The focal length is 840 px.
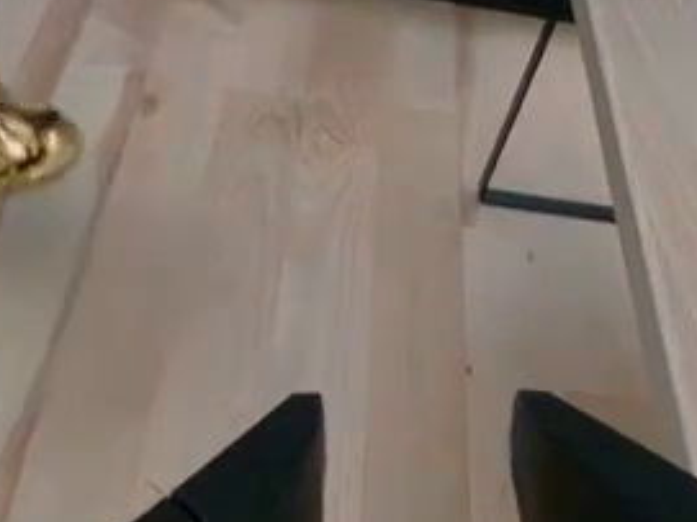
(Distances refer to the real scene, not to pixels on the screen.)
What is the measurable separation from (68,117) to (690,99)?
0.32 meters

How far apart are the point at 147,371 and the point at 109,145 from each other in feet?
0.48

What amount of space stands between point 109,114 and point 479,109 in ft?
0.73

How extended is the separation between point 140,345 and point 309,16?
27.5 centimetres

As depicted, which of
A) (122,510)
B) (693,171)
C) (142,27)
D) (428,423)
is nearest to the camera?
(693,171)

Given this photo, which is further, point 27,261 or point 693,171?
point 27,261

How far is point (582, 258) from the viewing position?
45.9 cm

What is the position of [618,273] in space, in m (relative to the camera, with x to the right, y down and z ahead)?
(0.147, 0.007, 0.456)

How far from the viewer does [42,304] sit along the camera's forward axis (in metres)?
0.39

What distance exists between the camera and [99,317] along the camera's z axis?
0.39m

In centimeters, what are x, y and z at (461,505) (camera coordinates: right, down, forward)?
(4.9, 10.6, 35.9)

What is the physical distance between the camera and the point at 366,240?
44.3 cm

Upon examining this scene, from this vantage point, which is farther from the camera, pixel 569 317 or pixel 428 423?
pixel 569 317

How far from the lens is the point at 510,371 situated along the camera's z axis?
40.5cm

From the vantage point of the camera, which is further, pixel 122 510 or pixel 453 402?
pixel 453 402

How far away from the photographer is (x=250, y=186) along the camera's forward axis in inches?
17.86

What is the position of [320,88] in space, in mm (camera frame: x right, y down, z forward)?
(-17, -105, 512)

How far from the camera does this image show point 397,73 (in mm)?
534

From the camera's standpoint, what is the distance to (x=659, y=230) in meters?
0.27

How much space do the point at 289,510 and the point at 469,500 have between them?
303 millimetres

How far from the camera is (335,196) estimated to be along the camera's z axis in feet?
1.51

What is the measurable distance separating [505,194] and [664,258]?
219 mm

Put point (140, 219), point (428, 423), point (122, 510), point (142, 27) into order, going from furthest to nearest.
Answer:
1. point (142, 27)
2. point (140, 219)
3. point (428, 423)
4. point (122, 510)
